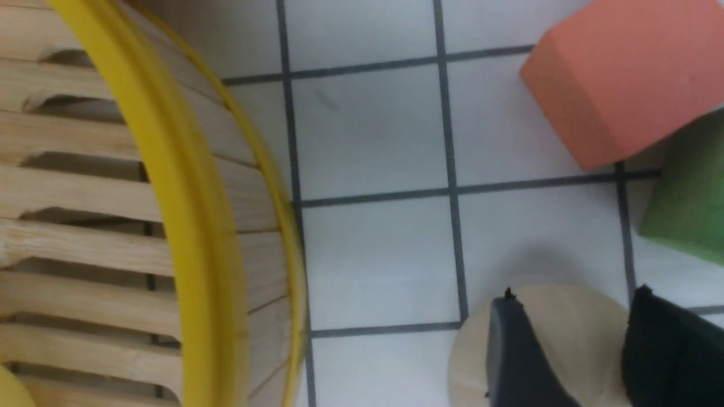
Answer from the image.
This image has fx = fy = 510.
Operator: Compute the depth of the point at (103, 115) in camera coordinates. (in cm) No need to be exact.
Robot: Roughly 15 cm from the viewpoint.
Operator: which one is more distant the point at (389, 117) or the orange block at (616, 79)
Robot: The point at (389, 117) is farther.
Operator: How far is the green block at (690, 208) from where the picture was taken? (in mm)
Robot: Estimated at 129 mm.
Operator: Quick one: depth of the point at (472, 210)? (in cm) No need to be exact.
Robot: Approximately 16 cm.
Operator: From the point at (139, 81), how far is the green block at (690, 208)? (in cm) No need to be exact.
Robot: Best guess: 13 cm.
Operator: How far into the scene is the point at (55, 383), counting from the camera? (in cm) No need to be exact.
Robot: The point at (55, 383) sits about 14 cm away.
